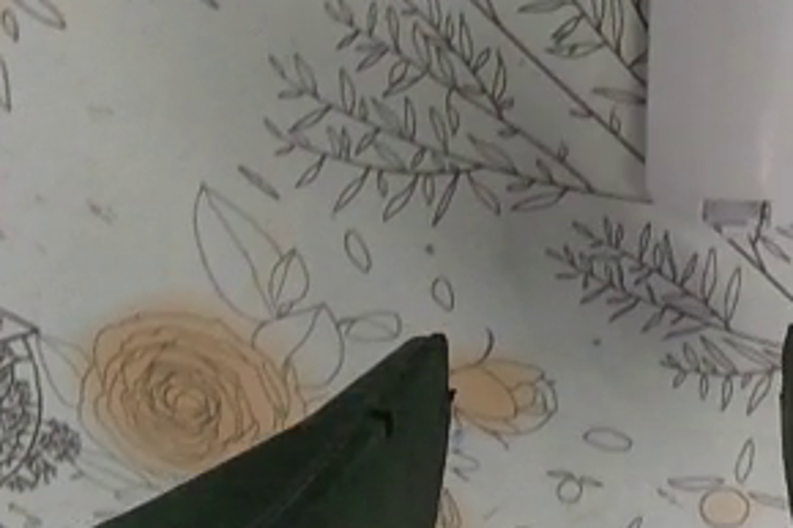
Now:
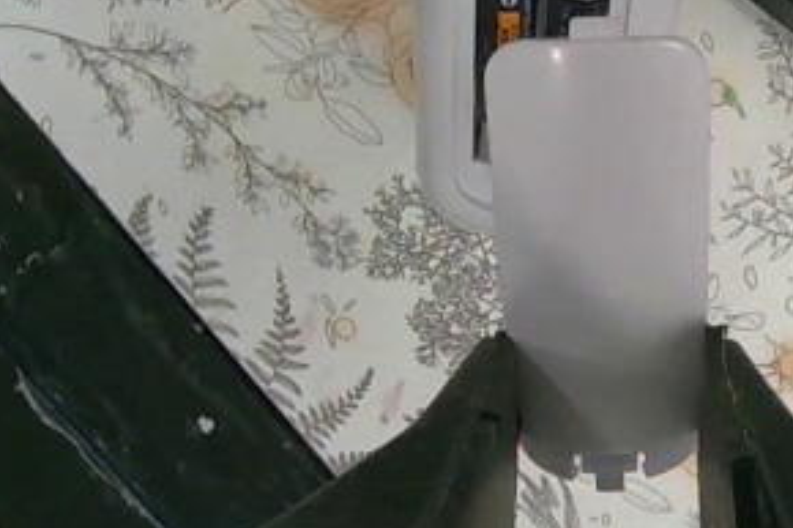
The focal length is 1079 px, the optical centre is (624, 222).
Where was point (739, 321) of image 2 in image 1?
[360, 327]
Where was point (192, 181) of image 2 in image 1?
out of view
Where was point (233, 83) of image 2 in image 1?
out of view
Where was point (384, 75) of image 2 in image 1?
out of view
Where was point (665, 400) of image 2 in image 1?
moved
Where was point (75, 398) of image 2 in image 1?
out of view
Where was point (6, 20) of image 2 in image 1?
out of view
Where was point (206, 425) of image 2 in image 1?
out of view
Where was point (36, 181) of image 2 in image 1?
out of view
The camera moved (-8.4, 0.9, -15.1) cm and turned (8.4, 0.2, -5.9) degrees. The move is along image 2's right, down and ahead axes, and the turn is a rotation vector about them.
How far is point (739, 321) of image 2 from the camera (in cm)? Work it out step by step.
In image 1: (360, 327)
Lens distortion: small
Corrected for the turn = (360, 327) rotated by (-8.4, -0.2, 5.9) degrees = (332, 461)
Disparity in x = 332 - 739 = -407 px
Pixels from centre = 332 - 624 = -292 px
Depth = (focal length * move right - pixels from centre * move ahead) / disparity = (1079 * (-8.4) - (-292) * (-15.1)) / (-407) = (-9063.6 - 4409.2) / (-407) = -13472.8 / (-407) = 33.1 cm
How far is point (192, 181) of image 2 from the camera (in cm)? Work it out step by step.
In image 1: out of view, so can't triangulate
Estimated depth ~ 33.2 cm
